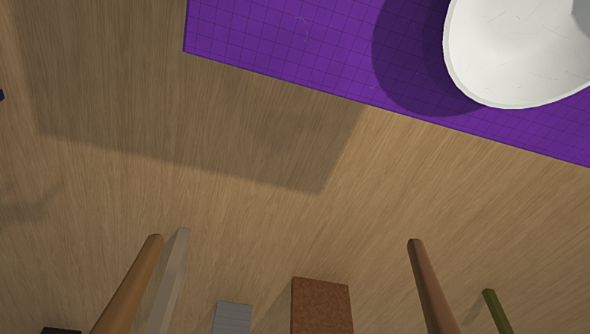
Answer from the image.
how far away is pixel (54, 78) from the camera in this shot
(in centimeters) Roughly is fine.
121 centimeters
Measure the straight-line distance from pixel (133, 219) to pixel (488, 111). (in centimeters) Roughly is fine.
176 centimeters
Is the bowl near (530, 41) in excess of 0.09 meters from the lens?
Yes
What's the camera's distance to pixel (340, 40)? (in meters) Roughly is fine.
0.21 meters
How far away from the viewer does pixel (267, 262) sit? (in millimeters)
1937 millimeters
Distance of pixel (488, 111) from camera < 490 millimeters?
Yes
